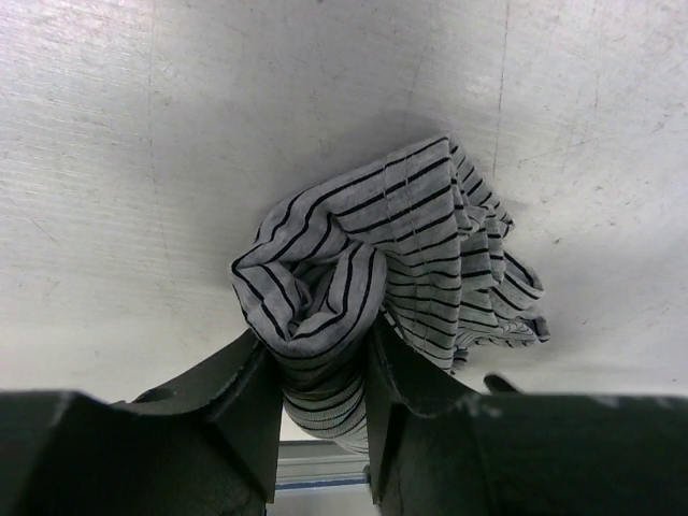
Operator: which of the point at <244, 202> and the table at <130, 129> does the camera see from farther away
Robot: the point at <244, 202>
Operator: The underwear at <414, 247> and the table at <130, 129>: distance?
Robot: 7.7 cm
Operator: Check whether the point at <449, 346> lies at a greater depth than the point at <434, 217>. Answer yes or no.
Robot: yes
